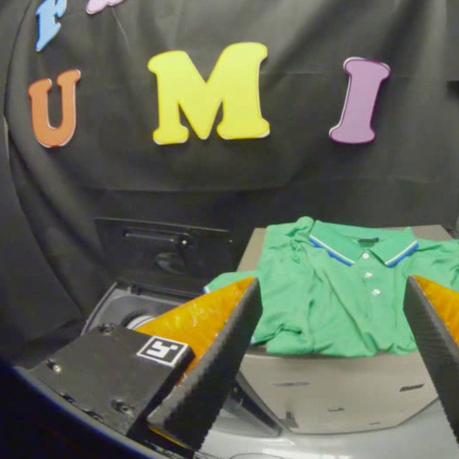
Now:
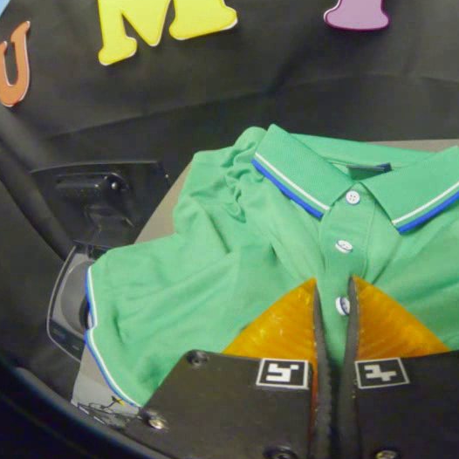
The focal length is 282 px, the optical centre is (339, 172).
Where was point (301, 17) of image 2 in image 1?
[313, 131]
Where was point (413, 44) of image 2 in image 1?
[391, 153]
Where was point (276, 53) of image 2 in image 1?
[294, 158]
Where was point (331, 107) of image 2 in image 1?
[329, 200]
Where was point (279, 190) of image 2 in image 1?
[327, 253]
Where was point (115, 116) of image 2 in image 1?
[157, 186]
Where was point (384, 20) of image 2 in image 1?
[371, 135]
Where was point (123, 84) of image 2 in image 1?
[170, 162]
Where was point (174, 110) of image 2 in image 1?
[210, 191]
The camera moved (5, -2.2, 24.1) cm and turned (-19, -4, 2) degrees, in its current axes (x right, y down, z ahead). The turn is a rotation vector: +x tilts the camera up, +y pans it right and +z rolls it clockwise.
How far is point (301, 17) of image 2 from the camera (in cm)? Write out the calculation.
In image 1: (313, 131)
Lens distortion: too large to triangulate
Estimated depth ≈ 49.4 cm
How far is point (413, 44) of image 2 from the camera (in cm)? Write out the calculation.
In image 1: (391, 153)
Lens distortion: too large to triangulate
Estimated depth ≈ 55.0 cm
